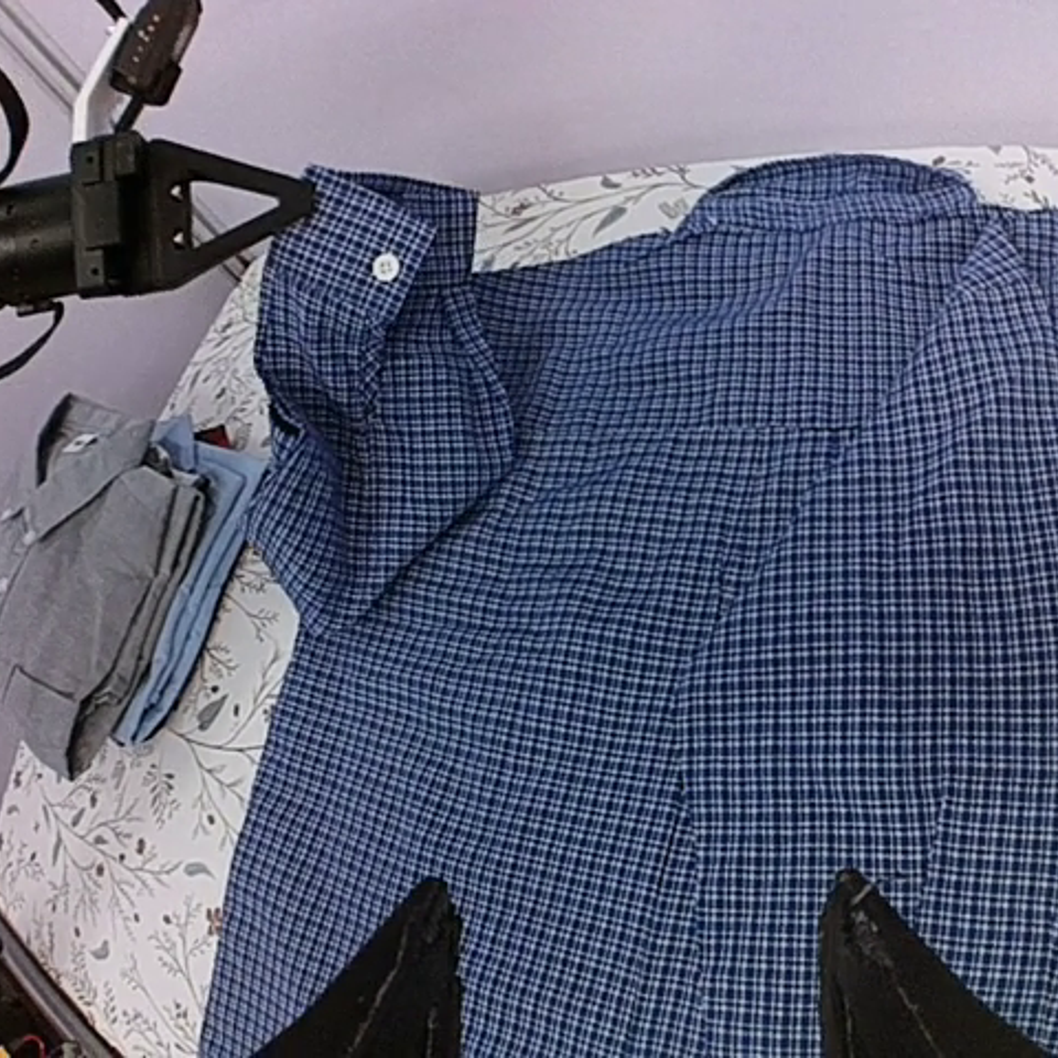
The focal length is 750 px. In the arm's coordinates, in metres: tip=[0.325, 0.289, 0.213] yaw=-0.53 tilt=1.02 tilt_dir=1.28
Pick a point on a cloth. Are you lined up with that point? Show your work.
Cloth: at (757, 574)
Going straight down, the gripper lands at: (827, 910)
Gap right in the image ≈ -0.014 m
Gap up in the image ≈ 0.140 m
Image right, in the arm's axes = (cos(yaw), sin(yaw)) = (cos(-0.53), sin(-0.53)) = (0.863, -0.506)
Image up, in the arm's axes = (-sin(yaw), cos(yaw)) = (0.506, 0.863)
Move = gap right * image right + gap up * image up = -0.014 * (0.863, -0.506) + 0.140 * (0.506, 0.863) = (0.059, 0.128) m
New position = tip + move = (0.325, 0.289) + (0.059, 0.128) = (0.384, 0.417) m
Length of the move = sqrt(0.059^2 + 0.128^2) = 0.141 m
Lined up (within 0.02 m)? 0.141 >= 0.02, so no
